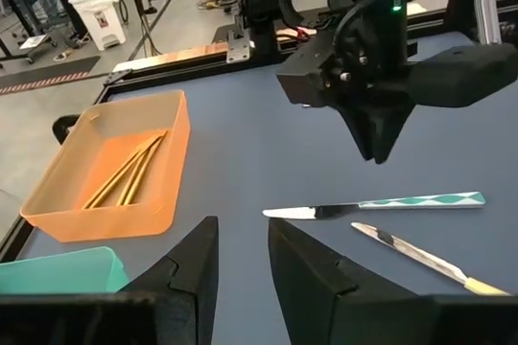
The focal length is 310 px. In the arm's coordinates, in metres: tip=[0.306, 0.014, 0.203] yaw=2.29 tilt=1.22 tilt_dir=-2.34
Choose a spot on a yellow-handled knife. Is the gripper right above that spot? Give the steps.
Yellow-handled knife: at (422, 257)
Going straight down, the gripper lands: below the picture
Error right in the picture ~ 0.144 m
Error up in the picture ~ 0.099 m
Picture right, in the arm's axes = (cos(yaw), sin(yaw)) = (cos(2.29), sin(2.29)) = (-0.659, 0.752)
Picture up, in the arm's axes = (-sin(yaw), cos(yaw)) = (-0.752, -0.659)
Move = error right * picture right + error up * picture up = 0.144 * (-0.659, 0.752) + 0.099 * (-0.752, -0.659) = (-0.169, 0.043) m
Goal = tip + move = (0.306, 0.014) + (-0.169, 0.043) = (0.137, 0.057) m
Distance to move = sqrt((-0.169)**2 + 0.043**2) = 0.174 m
Lined up (within 0.02 m)? 0.174 >= 0.02, so no
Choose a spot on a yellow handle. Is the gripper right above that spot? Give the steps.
Yellow handle: at (476, 287)
Going straight down, the gripper lands: below the picture
Error right in the picture ~ 0.169 m
Error up in the picture ~ 0.064 m
Picture right, in the arm's axes = (cos(yaw), sin(yaw)) = (cos(2.29), sin(2.29)) = (-0.659, 0.752)
Picture up, in the arm's axes = (-sin(yaw), cos(yaw)) = (-0.752, -0.659)
Move = error right * picture right + error up * picture up = 0.169 * (-0.659, 0.752) + 0.064 * (-0.752, -0.659) = (-0.159, 0.085) m
Goal = tip + move = (0.306, 0.014) + (-0.159, 0.085) = (0.147, 0.099) m
Distance to move = sqrt((-0.159)**2 + 0.085**2) = 0.180 m
Lined up (within 0.02 m)? 0.180 >= 0.02, so no
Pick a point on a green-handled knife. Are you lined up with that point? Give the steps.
Green-handled knife: at (459, 200)
Going straight down, the gripper lands: below the picture
Error right in the picture ~ 0.203 m
Error up in the picture ~ 0.153 m
Picture right, in the arm's axes = (cos(yaw), sin(yaw)) = (cos(2.29), sin(2.29)) = (-0.659, 0.752)
Picture up, in the arm's axes = (-sin(yaw), cos(yaw)) = (-0.752, -0.659)
Move = error right * picture right + error up * picture up = 0.203 * (-0.659, 0.752) + 0.153 * (-0.752, -0.659) = (-0.249, 0.052) m
Goal = tip + move = (0.306, 0.014) + (-0.249, 0.052) = (0.057, 0.066) m
Distance to move = sqrt((-0.249)**2 + 0.052**2) = 0.254 m
Lined up (within 0.02 m)? 0.254 >= 0.02, so no
